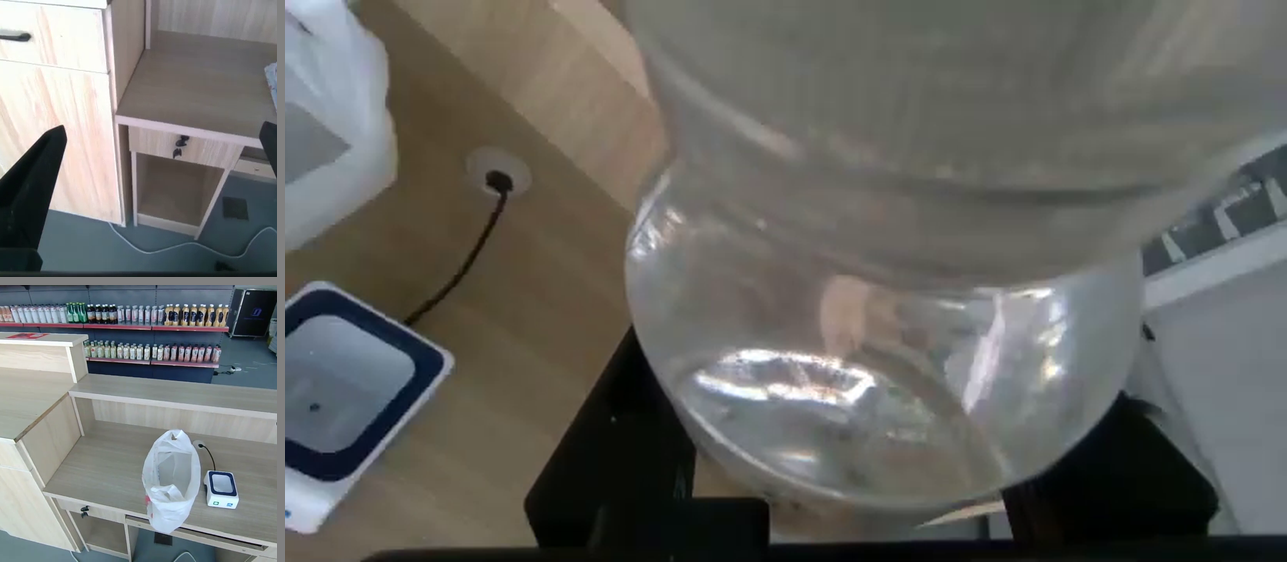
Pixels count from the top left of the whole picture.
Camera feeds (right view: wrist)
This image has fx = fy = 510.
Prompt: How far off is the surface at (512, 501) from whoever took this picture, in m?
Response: 0.364 meters

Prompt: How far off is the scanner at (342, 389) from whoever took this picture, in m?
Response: 0.307 meters

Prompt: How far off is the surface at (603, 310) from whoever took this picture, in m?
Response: 0.483 meters

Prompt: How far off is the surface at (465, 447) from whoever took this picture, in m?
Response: 0.362 meters

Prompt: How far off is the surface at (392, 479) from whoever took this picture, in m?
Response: 0.328 meters

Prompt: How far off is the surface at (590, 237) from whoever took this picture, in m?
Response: 0.506 meters

